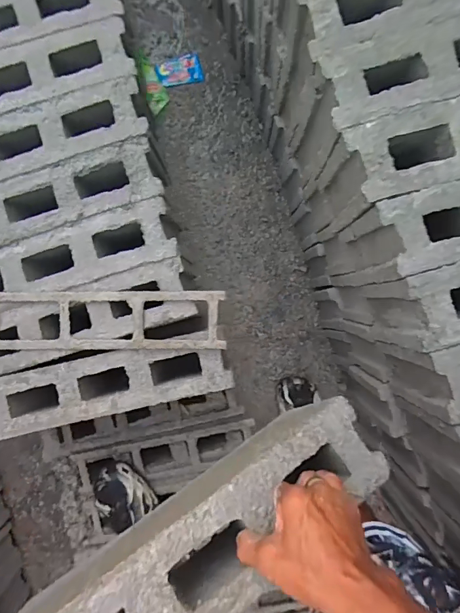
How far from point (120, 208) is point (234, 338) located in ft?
1.873

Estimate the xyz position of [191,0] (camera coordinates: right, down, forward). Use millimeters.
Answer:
(-105, -825, 1125)

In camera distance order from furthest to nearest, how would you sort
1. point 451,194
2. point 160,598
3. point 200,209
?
point 200,209 → point 451,194 → point 160,598

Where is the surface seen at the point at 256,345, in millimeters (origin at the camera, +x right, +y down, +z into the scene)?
(72, 105, 1126)

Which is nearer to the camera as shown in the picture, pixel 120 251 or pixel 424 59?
pixel 424 59

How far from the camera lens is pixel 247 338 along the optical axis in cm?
112.9

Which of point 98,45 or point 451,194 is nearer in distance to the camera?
point 451,194

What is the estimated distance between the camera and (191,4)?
3.699ft

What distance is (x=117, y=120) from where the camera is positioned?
25.76 inches

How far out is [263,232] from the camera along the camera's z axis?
1.130m

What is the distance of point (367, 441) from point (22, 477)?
91.6cm

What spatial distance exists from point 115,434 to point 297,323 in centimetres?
54.6

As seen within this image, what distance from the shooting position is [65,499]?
0.860 meters

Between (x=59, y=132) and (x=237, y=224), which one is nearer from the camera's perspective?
(x=59, y=132)

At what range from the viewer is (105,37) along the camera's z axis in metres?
0.654

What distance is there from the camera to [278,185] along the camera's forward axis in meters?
1.128

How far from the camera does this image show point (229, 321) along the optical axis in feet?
3.703

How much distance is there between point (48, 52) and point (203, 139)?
0.521 meters

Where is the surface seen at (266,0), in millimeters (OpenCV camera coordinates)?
(63, -527, 719)

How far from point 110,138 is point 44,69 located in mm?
153

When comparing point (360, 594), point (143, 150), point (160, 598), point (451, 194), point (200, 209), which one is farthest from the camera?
point (200, 209)

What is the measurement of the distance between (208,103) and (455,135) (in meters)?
0.777

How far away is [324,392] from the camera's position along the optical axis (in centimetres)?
112.5
